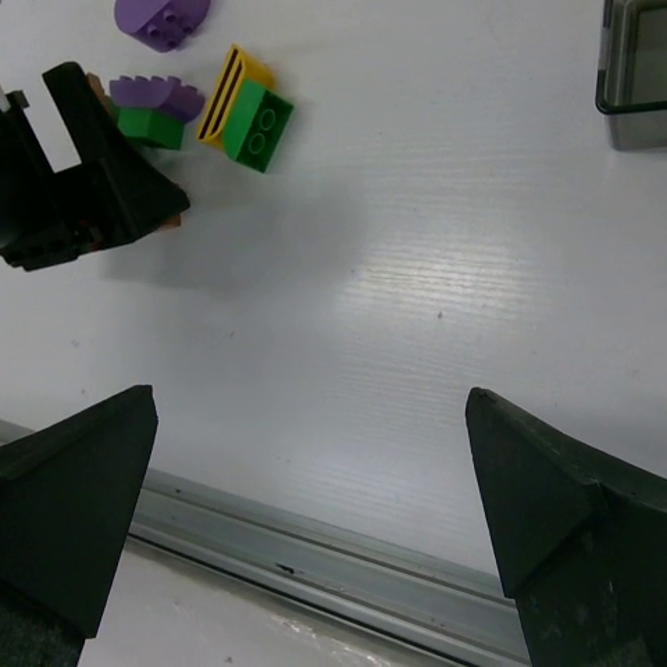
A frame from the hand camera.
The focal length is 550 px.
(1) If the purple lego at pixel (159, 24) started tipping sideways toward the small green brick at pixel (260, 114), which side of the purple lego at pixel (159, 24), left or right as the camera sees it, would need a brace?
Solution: right
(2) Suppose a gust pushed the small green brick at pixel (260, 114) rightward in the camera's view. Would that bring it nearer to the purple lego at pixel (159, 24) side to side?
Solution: no
